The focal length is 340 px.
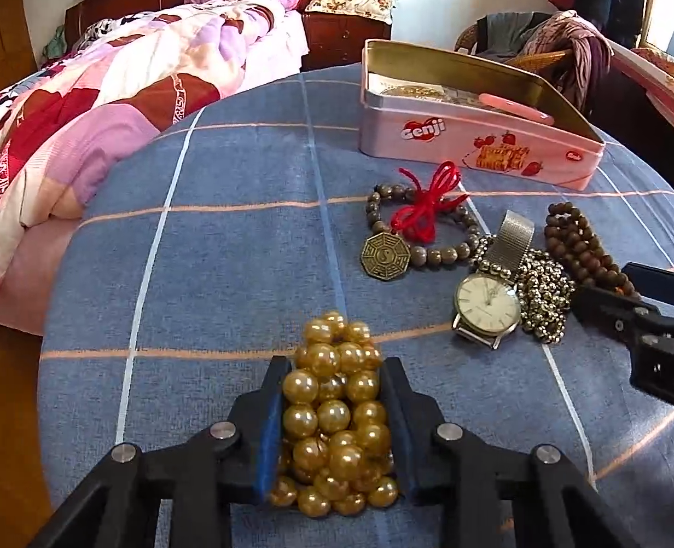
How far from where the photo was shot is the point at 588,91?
796 millimetres

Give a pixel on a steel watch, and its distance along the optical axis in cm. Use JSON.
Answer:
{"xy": [488, 300], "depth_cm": 13.7}

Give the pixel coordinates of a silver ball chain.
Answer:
(546, 291)

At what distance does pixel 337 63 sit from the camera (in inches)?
71.79

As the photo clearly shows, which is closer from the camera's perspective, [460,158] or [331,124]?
[460,158]

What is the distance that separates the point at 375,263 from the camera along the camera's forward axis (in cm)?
15.9

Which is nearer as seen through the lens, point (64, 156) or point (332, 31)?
point (64, 156)

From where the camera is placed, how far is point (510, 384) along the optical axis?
0.123m

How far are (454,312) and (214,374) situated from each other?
0.106 meters

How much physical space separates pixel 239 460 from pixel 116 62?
859mm

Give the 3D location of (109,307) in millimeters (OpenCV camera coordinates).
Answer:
(-106, 15, 130)

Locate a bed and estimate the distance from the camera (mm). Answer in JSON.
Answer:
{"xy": [111, 84], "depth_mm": 528}

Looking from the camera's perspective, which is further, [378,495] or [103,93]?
[103,93]

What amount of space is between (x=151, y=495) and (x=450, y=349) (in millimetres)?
122

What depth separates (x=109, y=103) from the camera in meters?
0.398

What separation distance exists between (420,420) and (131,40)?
1272mm

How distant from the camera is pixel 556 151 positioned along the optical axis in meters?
0.198

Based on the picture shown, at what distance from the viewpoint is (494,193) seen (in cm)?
20.5

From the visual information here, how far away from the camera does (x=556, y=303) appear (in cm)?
14.0

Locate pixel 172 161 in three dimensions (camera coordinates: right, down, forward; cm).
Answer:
(-11.2, -7.7, 20.1)
